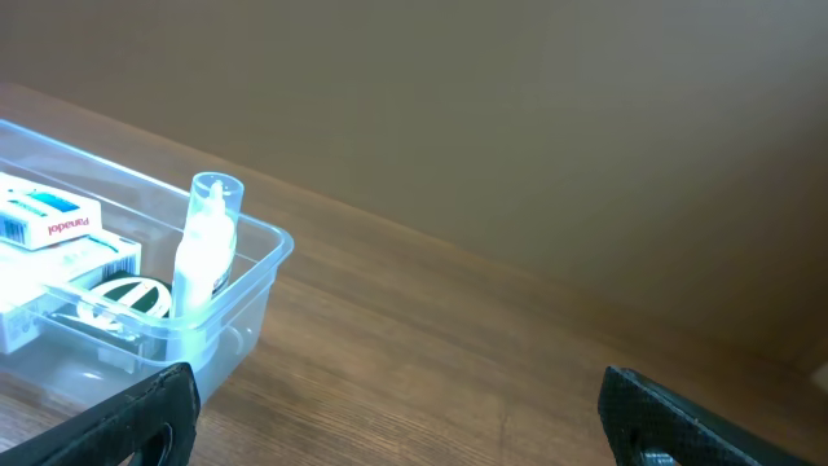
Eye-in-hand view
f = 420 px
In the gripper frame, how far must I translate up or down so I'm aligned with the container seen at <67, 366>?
4.9 in down
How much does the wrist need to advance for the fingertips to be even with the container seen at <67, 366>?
5.5 in
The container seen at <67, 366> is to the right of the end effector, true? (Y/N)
N
